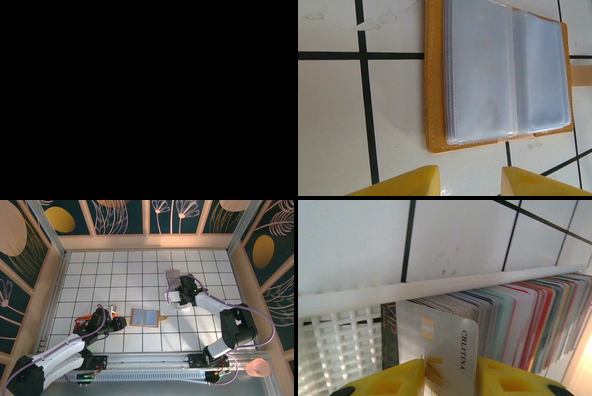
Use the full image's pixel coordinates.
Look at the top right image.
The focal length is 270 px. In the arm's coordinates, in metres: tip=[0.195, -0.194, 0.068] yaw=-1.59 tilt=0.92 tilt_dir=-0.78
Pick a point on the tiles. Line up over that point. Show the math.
Tiles: pixel (306, 121)
Going straight down, the gripper lands at: (392, 160)
Gap right in the image ≈ -0.041 m
Gap up in the image ≈ 0.020 m
Image right, in the arm's axes = (cos(yaw), sin(yaw)) = (cos(-1.59), sin(-1.59)) = (-0.019, -1.000)
Image up, in the arm's axes = (-sin(yaw), cos(yaw)) = (1.000, -0.019)
Move = gap right × image right + gap up × image up = -0.041 × (-0.019, -1.000) + 0.020 × (1.000, -0.019) = (0.021, 0.041) m
Target = tip + move = (0.195, -0.194) + (0.021, 0.041) = (0.216, -0.153) m
Length of the move = √(0.021² + 0.041²) = 0.046 m
Lined up before the move (within 0.02 m)? 0.046 ≥ 0.02, so no
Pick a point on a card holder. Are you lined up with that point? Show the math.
Card holder: pixel (497, 67)
Going straight down, the gripper lands at: (392, 160)
Gap right in the image ≈ 0.070 m
Gap up in the image ≈ 0.057 m
Image right, in the arm's axes = (cos(yaw), sin(yaw)) = (cos(-1.59), sin(-1.59)) = (-0.019, -1.000)
Image up, in the arm's axes = (-sin(yaw), cos(yaw)) = (1.000, -0.019)
Move = gap right × image right + gap up × image up = 0.070 × (-0.019, -1.000) + 0.057 × (1.000, -0.019) = (0.056, -0.071) m
Target = tip + move = (0.195, -0.194) + (0.056, -0.071) = (0.251, -0.265) m
Length of the move = √(0.056² + (-0.071)²) = 0.090 m
Lined up (within 0.02 m)? 0.090 ≥ 0.02, so no
